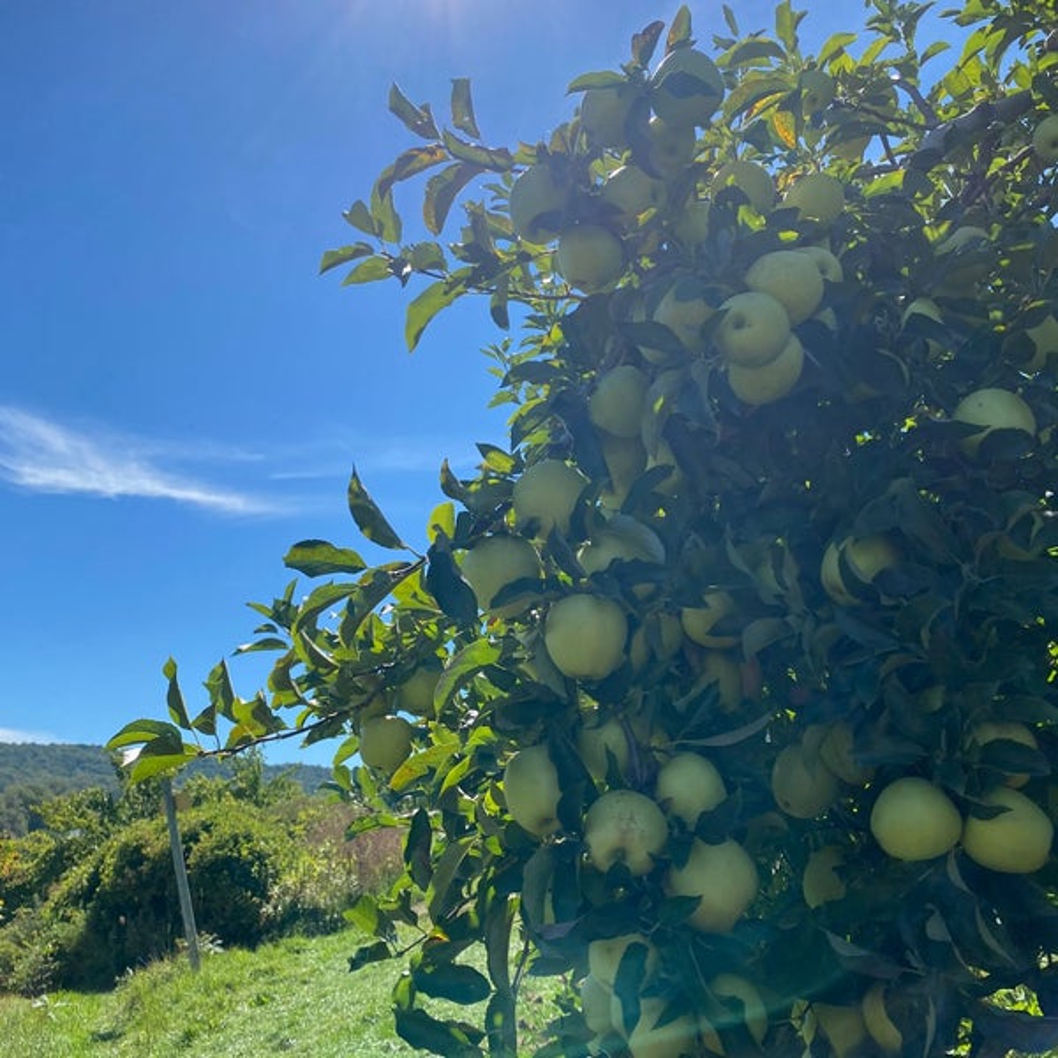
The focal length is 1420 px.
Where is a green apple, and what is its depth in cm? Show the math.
Position in the image: (533, 790)
Opposite edges: (526, 748), (540, 836)
Size in pixels = √((540 − 526)² + (836 − 748)²) = 89 px
Physical size ≈ 7.0 cm
Depth = focal length × physical size ÷ size in pixels = 1420 × 7.0 ÷ 89 = 111.7 cm
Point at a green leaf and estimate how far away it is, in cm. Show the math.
Position in the image: (371, 517)
Opposite edges: (350, 476), (394, 549)
Size in pixels = √((394 − 350)² + (549 − 476)²) = 85 px
Physical size ≈ 7.5 cm
Depth = focal length × physical size ÷ size in pixels = 1420 × 7.5 ÷ 85 = 125.3 cm
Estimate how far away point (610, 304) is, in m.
1.22
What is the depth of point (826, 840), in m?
1.17
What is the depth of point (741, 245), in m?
1.18
